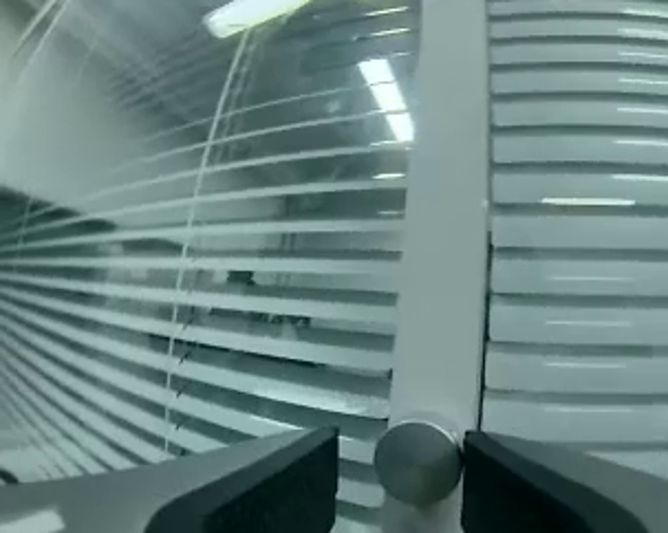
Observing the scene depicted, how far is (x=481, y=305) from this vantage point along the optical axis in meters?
0.111

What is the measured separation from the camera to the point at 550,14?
144 millimetres

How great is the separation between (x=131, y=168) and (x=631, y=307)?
389 millimetres

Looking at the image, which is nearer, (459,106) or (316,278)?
(459,106)

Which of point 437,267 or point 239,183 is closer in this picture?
point 437,267

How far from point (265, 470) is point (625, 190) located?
0.173 m

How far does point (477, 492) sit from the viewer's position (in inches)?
3.15

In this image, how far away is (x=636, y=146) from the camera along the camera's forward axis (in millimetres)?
113

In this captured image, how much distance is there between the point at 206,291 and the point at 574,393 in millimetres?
217

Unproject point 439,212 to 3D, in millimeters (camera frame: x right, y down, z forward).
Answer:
(41, -22, 125)

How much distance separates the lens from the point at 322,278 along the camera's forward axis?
182 mm

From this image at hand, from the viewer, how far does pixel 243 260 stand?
21.1 centimetres

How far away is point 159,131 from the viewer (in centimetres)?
29.0

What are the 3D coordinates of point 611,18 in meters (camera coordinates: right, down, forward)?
(0.154, -0.153, 0.126)

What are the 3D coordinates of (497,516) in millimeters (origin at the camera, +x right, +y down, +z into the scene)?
(40, 66, 67)

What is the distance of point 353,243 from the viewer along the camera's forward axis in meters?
0.178

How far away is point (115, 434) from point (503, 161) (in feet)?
1.106

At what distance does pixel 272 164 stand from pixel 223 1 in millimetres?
245

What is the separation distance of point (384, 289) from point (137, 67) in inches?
16.19

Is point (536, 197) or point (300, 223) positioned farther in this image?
point (300, 223)

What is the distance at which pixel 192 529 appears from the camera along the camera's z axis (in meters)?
0.040
